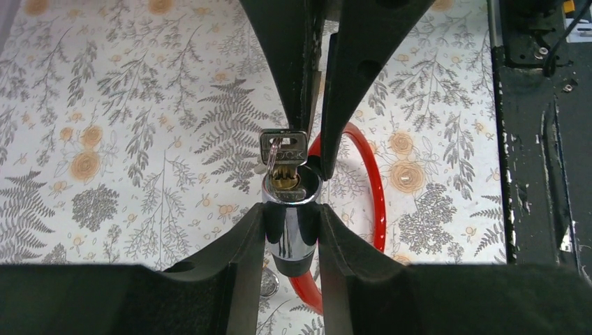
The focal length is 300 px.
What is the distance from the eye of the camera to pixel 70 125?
16.07 inches

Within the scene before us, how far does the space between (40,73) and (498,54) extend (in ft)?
2.09

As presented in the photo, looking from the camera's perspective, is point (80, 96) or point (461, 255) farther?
point (80, 96)

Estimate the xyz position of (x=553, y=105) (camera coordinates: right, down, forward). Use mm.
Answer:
(312, -79, 362)

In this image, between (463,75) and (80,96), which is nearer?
(463,75)

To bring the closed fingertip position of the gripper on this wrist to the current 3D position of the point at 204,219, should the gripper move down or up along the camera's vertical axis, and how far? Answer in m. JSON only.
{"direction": "down", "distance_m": 0.040}

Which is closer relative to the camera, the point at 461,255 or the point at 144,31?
the point at 461,255

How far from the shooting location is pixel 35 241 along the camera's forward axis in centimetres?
37.1

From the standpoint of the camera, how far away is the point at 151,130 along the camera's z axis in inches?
15.62

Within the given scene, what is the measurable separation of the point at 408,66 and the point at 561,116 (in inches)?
7.44

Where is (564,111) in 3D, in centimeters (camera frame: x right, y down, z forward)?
(32.2, -7.1, 35.8)

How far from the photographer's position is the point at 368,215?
349 millimetres

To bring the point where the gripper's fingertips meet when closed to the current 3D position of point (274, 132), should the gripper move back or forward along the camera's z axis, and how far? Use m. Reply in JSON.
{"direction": "back", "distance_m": 0.030}

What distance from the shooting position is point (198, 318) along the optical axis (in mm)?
51

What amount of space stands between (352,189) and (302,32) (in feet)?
0.92

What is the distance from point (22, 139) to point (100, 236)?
0.19 metres

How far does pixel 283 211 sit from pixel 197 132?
303 mm

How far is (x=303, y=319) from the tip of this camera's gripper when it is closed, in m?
0.23

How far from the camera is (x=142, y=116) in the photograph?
0.40m

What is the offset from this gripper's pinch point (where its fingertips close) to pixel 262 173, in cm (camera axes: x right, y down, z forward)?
(-4.1, -1.5, 22.2)

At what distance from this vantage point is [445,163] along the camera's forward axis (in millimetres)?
357

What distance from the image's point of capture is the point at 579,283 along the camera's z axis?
0.111ft

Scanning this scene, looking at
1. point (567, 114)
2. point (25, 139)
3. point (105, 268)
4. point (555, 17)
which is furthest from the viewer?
point (25, 139)

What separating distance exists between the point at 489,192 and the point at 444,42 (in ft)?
0.67

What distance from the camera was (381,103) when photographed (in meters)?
0.38

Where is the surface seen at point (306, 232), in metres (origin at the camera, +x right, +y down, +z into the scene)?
(0.004, 0.027, 0.132)

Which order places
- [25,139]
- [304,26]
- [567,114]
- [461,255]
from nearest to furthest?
[304,26] < [461,255] < [567,114] < [25,139]
